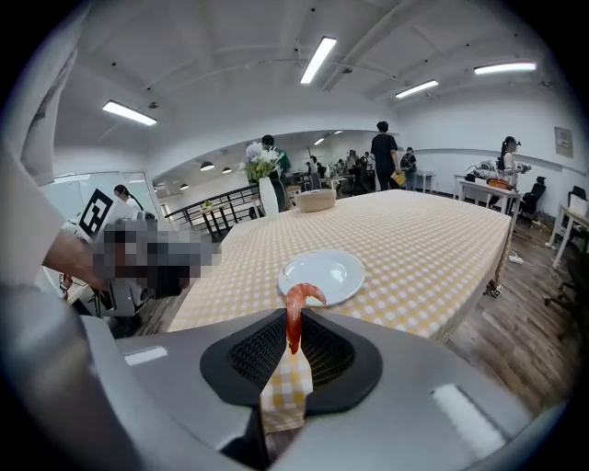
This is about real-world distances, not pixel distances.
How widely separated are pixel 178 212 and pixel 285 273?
15.247 feet

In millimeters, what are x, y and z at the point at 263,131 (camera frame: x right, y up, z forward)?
(-781, 2678, 2932)

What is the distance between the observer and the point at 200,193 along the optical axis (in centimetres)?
435.1

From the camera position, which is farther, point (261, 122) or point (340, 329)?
point (261, 122)

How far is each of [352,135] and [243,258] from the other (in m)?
5.804

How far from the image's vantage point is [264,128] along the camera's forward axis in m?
2.912

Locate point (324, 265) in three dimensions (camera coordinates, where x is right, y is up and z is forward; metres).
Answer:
(0.057, -0.054, 0.265)

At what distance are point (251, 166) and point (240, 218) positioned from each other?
11.550 ft

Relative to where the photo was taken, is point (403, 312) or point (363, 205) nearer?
point (403, 312)

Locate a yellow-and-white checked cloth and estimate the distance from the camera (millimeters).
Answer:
(422, 230), 308 millimeters

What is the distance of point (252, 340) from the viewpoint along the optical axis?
63mm

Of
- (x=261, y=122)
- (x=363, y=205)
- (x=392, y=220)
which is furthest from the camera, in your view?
(x=261, y=122)

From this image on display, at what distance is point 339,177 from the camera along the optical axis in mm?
3770

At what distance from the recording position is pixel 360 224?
433mm

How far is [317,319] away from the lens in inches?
3.34

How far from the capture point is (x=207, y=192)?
4.397 metres

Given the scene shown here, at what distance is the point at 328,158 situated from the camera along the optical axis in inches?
178.92

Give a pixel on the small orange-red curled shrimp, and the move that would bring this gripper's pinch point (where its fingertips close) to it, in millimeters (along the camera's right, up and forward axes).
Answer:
(295, 315), offset (8, -10, -1)

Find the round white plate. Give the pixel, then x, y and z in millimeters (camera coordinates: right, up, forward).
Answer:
(322, 273), at (50, -64, 244)

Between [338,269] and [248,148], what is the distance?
0.588 meters
